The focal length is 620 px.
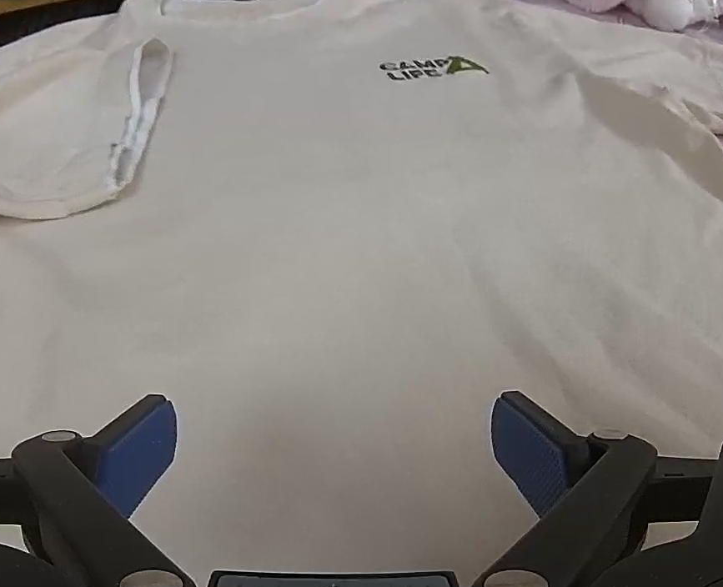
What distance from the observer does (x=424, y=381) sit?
231mm

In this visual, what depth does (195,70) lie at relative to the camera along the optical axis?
0.396m

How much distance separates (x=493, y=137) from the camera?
13.94 inches

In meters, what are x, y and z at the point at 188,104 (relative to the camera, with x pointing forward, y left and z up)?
(0.362, 0.107, 0.117)

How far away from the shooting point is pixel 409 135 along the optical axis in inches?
13.73

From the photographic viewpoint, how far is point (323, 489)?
0.198 meters

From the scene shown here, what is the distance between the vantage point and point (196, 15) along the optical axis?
45.9 centimetres

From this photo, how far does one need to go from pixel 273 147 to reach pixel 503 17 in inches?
11.41

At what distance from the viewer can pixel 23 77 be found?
35.3 cm

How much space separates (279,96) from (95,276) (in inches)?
7.03

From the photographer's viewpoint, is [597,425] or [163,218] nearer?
[597,425]

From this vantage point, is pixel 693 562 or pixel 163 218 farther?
pixel 163 218

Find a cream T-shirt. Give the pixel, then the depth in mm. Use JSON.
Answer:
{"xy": [335, 220], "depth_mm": 292}

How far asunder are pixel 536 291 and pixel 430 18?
12.42 inches

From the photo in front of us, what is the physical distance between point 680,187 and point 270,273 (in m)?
0.249

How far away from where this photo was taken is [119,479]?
0.341ft

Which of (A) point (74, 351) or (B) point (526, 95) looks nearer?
(A) point (74, 351)

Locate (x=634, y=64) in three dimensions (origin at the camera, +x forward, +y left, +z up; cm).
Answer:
(46.2, -23.2, 18.9)
